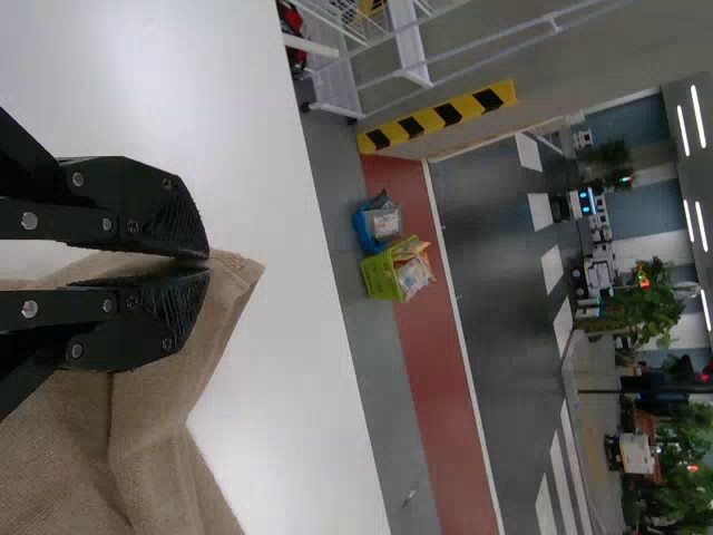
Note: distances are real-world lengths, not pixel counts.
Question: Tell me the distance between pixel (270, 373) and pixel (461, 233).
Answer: 126.3 inches.

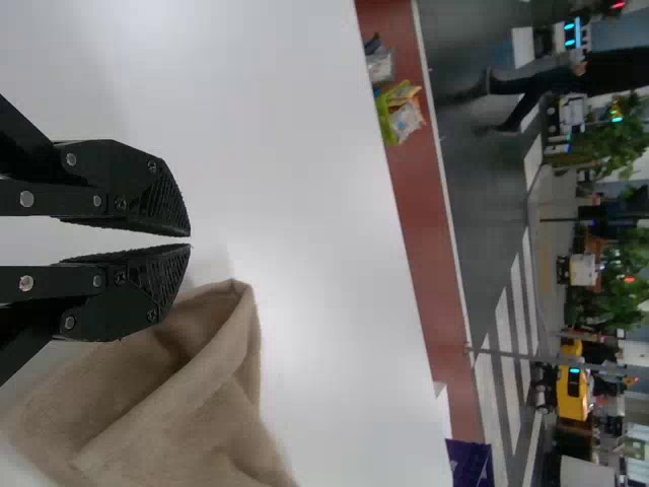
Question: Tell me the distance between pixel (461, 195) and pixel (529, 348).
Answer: 157.3 inches.

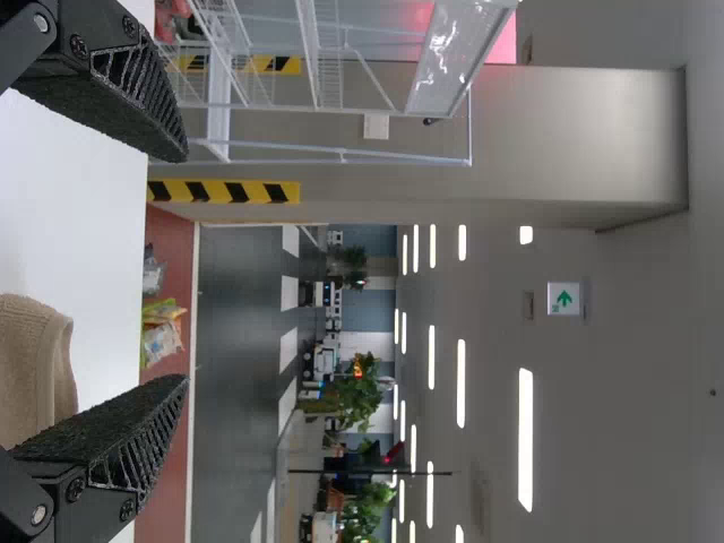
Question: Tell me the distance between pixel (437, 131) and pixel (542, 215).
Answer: 32.3 inches.

